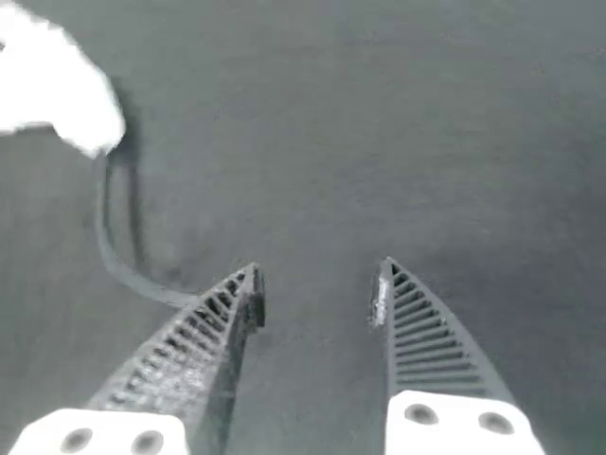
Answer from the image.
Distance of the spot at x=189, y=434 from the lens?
7.6 centimeters

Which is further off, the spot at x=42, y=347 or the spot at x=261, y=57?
the spot at x=261, y=57

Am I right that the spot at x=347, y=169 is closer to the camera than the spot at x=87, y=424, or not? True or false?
false

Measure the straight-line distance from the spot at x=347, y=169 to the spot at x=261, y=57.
9.1 centimeters

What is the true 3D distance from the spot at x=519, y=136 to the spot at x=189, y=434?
19.8 centimeters

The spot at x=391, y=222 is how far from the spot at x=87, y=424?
14.9 centimeters

